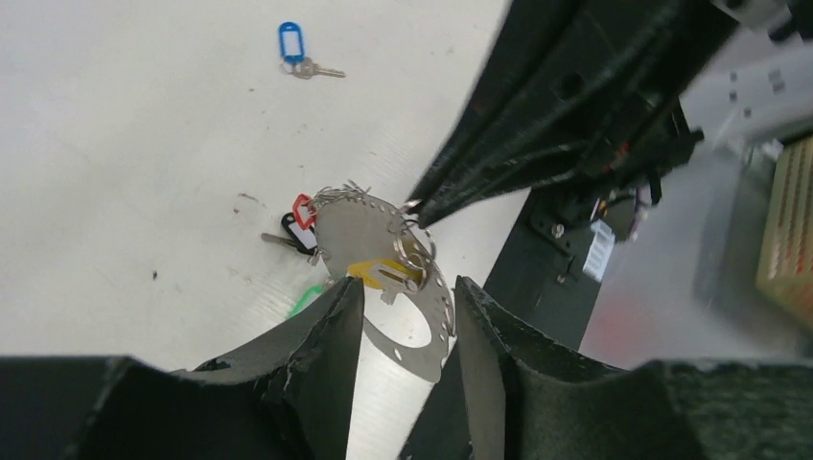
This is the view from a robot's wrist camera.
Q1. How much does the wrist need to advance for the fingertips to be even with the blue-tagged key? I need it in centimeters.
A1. 33.3 centimeters.

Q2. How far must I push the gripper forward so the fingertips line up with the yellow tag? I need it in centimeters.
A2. About 4.1 centimeters, forward only.

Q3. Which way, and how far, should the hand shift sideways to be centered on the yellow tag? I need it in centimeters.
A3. My estimate is 2.0 centimeters to the left.

